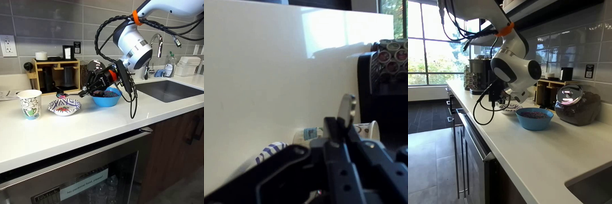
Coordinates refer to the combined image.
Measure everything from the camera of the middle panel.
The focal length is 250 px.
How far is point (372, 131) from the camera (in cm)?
33.2
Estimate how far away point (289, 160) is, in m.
0.114
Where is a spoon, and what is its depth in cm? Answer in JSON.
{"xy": [348, 110], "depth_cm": 15.0}
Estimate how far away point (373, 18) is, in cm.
104.3
